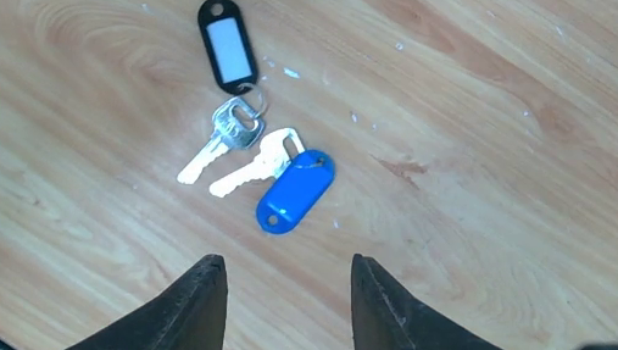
(1) So how far is the point at [358, 79] from the point at [612, 289]? Answer in cm. A rough figure will do. Don't use digits.
Solution: sixteen centimetres
(2) So how far is the point at [57, 153] from the point at [591, 53]? Answer in cm. A rough figure will do. Don't use digits.
Solution: twenty-seven centimetres
(3) So how far is the point at [156, 123] from the point at [70, 104]? Answer in cm. A rough figure will do. Don't use digits.
Solution: five centimetres
(4) How far is the point at [70, 104] from where the picture was taken? Answer in cm. A rough figure will do. Don't use digits.
Solution: twenty-seven centimetres
(5) Work out how far the point at [156, 123] is from the camera's viewpoint. Answer in cm. A rough figure will do. Don't use digits.
Solution: twenty-seven centimetres
(6) depth from camera for the point at [595, 311]
Answer in cm. A rough figure will do. Don't use digits.
Solution: twenty-six centimetres
(7) For this image, determine the depth of the point at [57, 153]. Answer in cm. A rough figure will do. Don't use digits.
Solution: twenty-seven centimetres
(8) Where along the depth axis is the point at [612, 289], counting from the camera? Answer in cm. A rough figure will do. Don't use digits.
Solution: twenty-six centimetres
